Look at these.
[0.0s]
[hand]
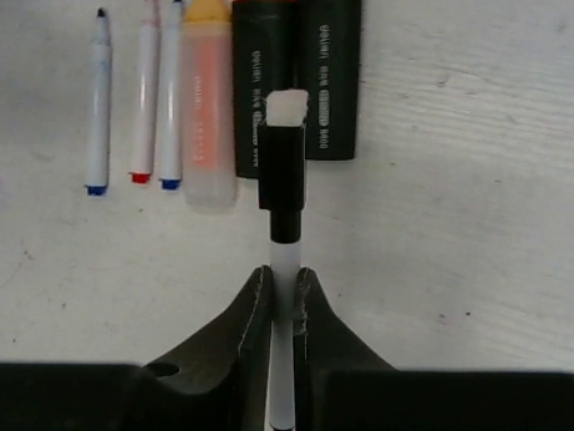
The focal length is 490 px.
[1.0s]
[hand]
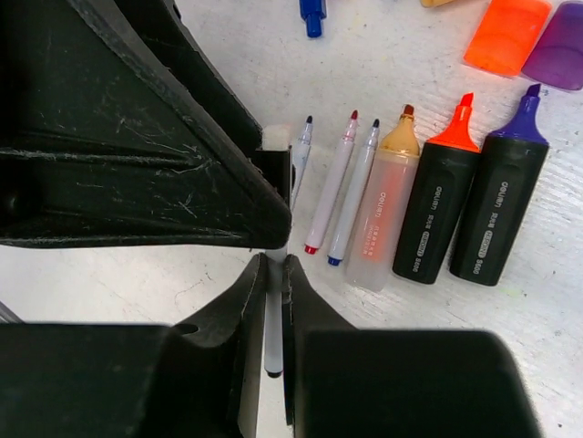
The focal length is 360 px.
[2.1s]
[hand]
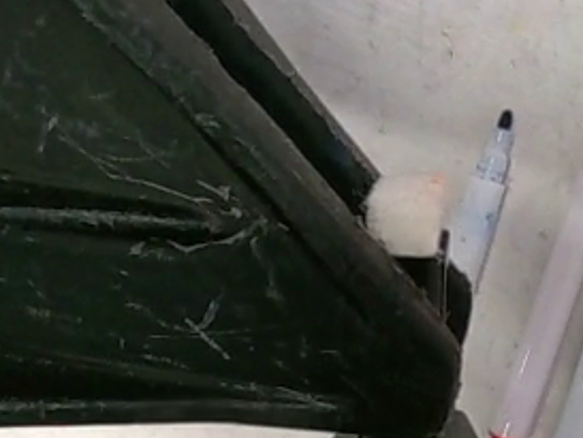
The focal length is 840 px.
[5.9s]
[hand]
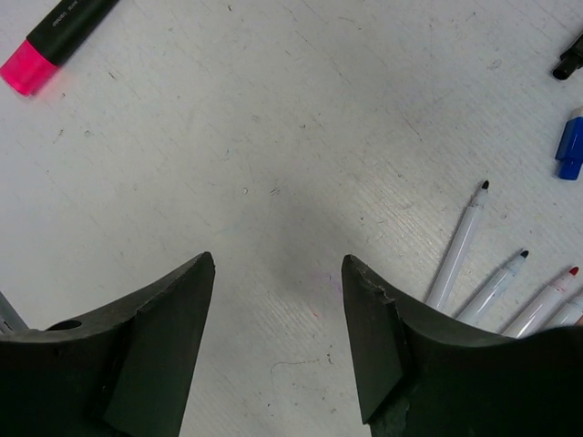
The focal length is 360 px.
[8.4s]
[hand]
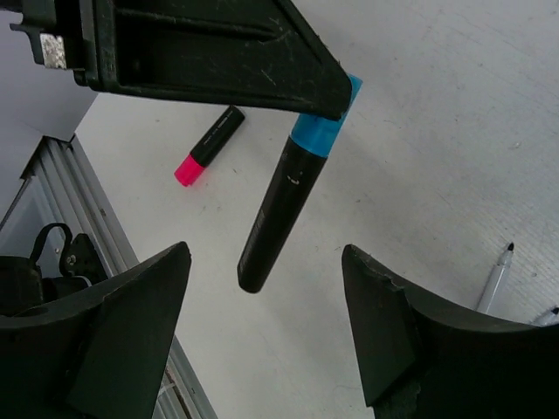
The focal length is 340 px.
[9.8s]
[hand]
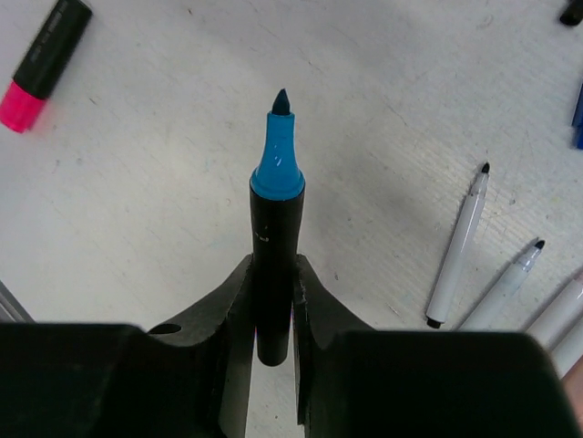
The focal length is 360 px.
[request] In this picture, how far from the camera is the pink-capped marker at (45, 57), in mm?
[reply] 244 millimeters
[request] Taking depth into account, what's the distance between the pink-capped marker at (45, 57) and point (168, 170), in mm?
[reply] 119 millimeters
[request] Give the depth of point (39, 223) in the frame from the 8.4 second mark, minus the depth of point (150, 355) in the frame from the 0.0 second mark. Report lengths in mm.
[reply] 324 millimeters
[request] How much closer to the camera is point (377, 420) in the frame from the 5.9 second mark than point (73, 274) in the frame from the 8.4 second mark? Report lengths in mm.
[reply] 388 millimeters
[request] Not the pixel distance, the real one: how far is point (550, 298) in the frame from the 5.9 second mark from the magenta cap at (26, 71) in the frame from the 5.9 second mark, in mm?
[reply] 367 millimeters
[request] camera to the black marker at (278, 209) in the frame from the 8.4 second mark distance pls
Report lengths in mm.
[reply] 141 millimeters
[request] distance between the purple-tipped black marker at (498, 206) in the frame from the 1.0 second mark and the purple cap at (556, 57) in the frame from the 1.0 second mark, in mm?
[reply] 69 millimeters
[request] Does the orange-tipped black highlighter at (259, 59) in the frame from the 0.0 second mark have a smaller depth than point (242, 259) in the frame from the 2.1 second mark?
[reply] no
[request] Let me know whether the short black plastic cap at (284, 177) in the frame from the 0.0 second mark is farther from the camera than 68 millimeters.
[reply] yes
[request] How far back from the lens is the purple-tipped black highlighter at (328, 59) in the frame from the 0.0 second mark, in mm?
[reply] 193 millimeters
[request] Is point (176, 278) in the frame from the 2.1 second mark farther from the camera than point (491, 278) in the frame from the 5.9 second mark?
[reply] no
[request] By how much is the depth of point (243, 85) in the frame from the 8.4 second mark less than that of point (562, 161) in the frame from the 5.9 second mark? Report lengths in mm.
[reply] 81 millimeters
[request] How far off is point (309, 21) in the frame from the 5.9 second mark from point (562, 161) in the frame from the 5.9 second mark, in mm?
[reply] 173 millimeters
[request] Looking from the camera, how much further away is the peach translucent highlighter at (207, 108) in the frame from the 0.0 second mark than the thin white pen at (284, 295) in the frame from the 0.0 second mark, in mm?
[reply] 66 millimeters
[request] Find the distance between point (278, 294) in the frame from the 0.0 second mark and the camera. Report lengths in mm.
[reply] 146 millimeters
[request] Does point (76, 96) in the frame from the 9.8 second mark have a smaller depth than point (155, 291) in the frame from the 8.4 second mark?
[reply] no
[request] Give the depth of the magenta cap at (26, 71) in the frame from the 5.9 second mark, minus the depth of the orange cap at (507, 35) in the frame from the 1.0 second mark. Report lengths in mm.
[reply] 80 millimeters
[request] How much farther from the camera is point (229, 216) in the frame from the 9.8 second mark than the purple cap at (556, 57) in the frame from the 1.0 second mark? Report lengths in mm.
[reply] 68 millimeters
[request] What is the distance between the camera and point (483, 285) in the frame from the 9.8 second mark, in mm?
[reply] 185 millimeters
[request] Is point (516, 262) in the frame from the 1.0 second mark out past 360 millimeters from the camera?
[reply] no
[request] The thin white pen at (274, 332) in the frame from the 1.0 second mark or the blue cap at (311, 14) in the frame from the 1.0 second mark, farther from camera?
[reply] the blue cap
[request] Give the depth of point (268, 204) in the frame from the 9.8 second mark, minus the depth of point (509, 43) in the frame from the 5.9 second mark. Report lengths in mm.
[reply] -104 millimeters
